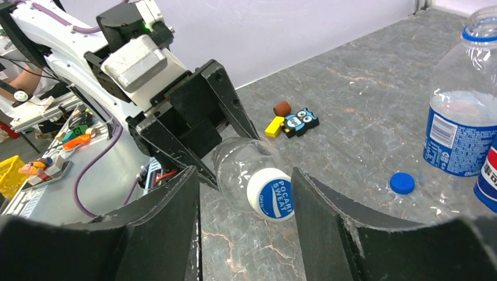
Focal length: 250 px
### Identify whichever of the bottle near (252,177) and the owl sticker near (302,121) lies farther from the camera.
the owl sticker

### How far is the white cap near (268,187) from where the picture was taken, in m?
0.152 m

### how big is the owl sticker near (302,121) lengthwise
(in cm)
6.9 cm

